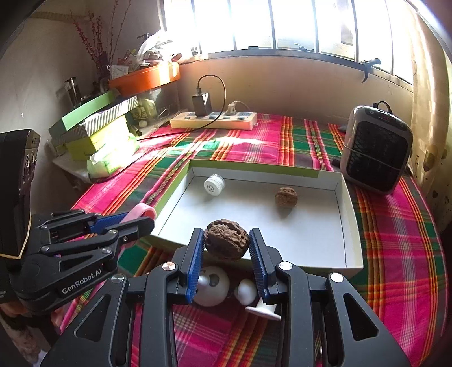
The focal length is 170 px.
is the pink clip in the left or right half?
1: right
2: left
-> 2: left
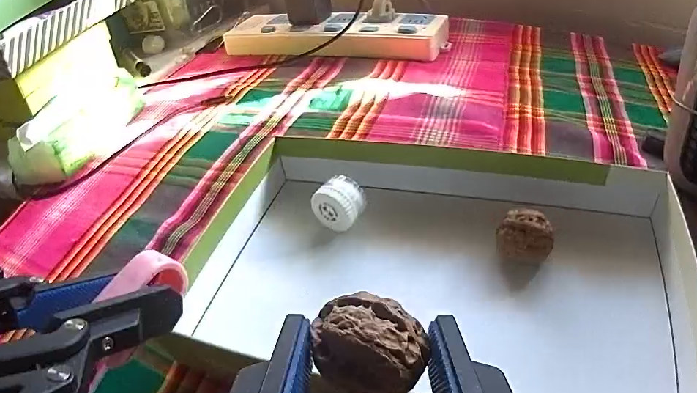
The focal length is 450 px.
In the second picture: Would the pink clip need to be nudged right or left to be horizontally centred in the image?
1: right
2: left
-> 1: right
